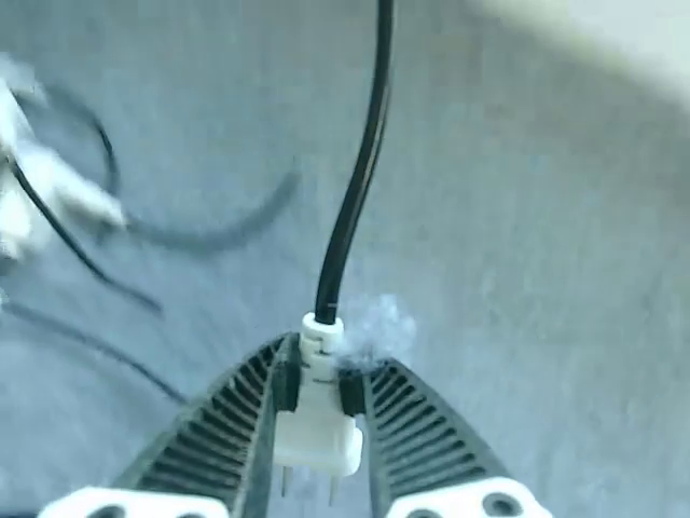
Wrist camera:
The z-distance from the camera to the white two-prong plug located at (316,437) is 5.1 inches.
From where the picture was taken, the surface at (535,424) is about 10.2 inches away.
The surface at (180,128) lies at roughly 12.5 inches from the camera.
The z-distance from the camera to the surface at (360,225) is 11.7 inches.
The straight-line distance between the surface at (360,225) and the surface at (460,434) is 8.4 inches.
